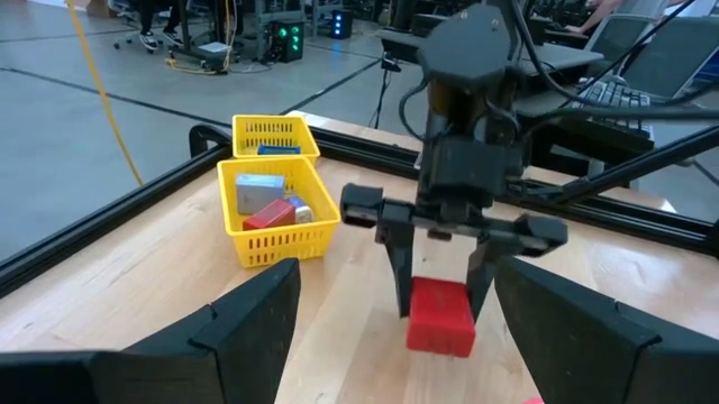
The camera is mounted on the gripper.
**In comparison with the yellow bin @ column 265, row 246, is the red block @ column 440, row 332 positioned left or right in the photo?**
right

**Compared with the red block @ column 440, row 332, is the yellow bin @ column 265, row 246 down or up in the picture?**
up

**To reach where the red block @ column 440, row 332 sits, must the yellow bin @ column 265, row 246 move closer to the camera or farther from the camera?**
closer

